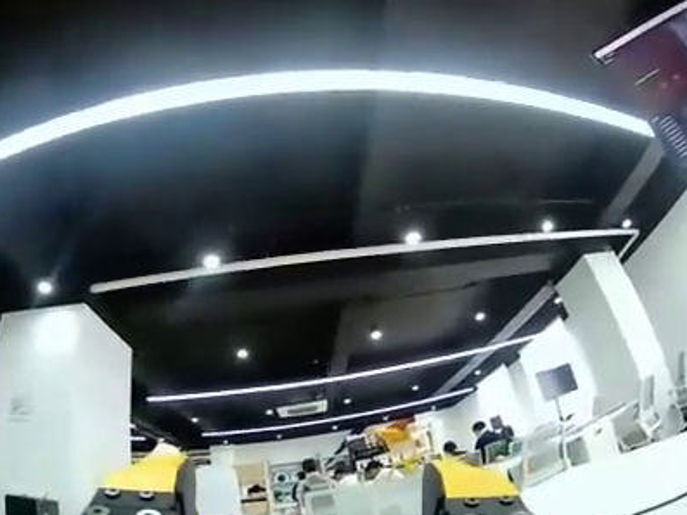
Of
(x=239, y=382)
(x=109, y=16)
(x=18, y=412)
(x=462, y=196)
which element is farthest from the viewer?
(x=239, y=382)

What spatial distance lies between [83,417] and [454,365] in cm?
525.1

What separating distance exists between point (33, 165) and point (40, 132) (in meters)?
0.95

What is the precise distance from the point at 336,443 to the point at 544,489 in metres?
5.11

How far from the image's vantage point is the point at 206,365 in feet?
15.00

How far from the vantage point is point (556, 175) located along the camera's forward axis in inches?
122.61

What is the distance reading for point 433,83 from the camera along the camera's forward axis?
5.629 ft

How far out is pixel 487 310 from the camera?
5.04 m

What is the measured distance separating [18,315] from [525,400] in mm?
7284

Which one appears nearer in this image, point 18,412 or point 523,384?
point 18,412

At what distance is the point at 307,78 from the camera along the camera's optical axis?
156.0 centimetres

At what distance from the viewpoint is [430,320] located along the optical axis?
4.87 metres

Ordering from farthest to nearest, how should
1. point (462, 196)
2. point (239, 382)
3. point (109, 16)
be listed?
1. point (239, 382)
2. point (462, 196)
3. point (109, 16)

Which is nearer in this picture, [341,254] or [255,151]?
[255,151]

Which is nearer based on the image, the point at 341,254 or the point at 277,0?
the point at 277,0

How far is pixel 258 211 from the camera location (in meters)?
2.88

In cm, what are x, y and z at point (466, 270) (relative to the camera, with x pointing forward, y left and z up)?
(401.4, -140.8, -13.0)

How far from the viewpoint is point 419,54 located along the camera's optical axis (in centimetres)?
199.2

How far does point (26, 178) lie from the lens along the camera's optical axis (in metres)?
1.93

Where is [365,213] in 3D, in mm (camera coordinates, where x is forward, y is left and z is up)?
(3142, -197, 380)

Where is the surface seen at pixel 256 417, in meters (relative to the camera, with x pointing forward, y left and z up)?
(5.167, 1.309, -2.481)

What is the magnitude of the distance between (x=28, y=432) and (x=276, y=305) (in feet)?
9.01

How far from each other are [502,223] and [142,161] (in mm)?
3374
